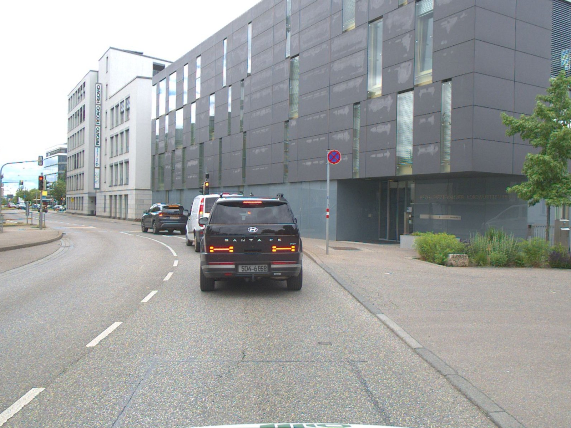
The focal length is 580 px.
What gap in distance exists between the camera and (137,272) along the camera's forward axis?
547 inches

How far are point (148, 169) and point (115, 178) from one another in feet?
35.3

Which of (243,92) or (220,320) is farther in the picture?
(243,92)

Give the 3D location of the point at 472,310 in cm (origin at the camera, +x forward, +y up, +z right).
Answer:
(868, -137, 279)

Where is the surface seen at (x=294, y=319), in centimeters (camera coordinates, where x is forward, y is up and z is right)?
(794, -139, 13)

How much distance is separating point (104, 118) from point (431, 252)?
66.5m

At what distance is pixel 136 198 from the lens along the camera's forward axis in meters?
60.7

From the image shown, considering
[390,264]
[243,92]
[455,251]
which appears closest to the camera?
[390,264]

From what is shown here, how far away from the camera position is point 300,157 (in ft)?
98.3

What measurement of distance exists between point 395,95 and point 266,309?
16.3m

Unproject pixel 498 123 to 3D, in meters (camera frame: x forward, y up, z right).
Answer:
(20.32, 3.01, 7.45)

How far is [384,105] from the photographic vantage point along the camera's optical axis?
23935 mm

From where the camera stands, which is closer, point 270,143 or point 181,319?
point 181,319

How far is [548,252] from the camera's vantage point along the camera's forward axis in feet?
53.6

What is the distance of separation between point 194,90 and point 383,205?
2185 cm

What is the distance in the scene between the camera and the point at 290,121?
3095cm

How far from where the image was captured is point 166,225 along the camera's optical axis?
3121 cm

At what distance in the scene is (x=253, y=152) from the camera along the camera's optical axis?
34879 mm

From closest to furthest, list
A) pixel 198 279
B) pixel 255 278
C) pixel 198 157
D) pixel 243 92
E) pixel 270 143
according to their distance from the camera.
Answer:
pixel 255 278, pixel 198 279, pixel 270 143, pixel 243 92, pixel 198 157

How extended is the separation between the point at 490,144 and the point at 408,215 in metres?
6.26

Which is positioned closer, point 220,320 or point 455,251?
point 220,320

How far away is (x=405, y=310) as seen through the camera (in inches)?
342

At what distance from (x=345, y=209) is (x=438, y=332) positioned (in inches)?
801
